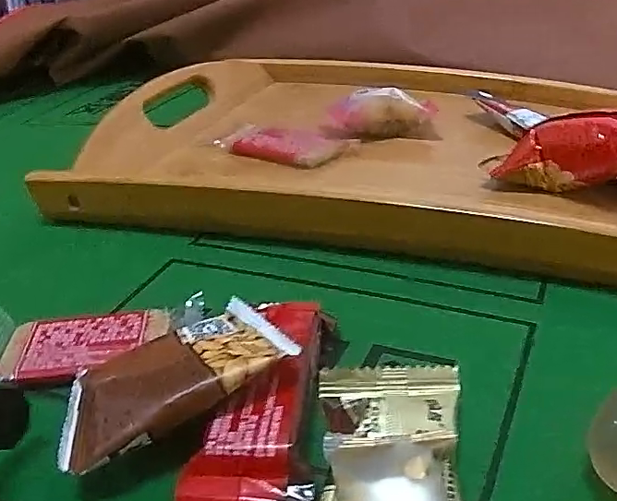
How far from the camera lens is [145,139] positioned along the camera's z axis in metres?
0.391

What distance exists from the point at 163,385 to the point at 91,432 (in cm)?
2.4

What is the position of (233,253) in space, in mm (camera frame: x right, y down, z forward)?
(-33, 1, 304)

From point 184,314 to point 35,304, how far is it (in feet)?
0.256

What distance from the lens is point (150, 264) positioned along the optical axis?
11.85 inches

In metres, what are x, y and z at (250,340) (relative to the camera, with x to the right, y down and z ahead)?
(-0.017, 0.027, 0.206)

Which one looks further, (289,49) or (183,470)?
(289,49)

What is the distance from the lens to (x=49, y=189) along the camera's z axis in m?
0.336

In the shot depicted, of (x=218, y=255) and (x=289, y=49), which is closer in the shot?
(x=218, y=255)

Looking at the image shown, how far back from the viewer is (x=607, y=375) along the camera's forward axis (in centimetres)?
21.7

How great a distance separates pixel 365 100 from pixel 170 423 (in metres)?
0.258

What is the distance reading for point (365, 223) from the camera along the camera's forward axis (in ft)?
0.944

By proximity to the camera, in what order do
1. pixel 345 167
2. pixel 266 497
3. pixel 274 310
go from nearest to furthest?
pixel 266 497, pixel 274 310, pixel 345 167

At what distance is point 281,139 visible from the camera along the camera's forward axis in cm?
38.4

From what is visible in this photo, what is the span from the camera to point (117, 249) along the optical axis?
0.316m

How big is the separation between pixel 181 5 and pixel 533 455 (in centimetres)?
52.5

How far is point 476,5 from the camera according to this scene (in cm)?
55.1

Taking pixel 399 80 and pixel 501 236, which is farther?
pixel 399 80

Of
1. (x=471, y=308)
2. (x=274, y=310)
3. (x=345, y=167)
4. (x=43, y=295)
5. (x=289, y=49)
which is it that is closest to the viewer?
(x=274, y=310)

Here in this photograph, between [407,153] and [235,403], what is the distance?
22.3cm

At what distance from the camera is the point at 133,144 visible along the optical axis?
0.381 metres

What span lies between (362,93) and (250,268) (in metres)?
0.153

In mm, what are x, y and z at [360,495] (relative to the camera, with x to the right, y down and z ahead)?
(12, 56, 151)
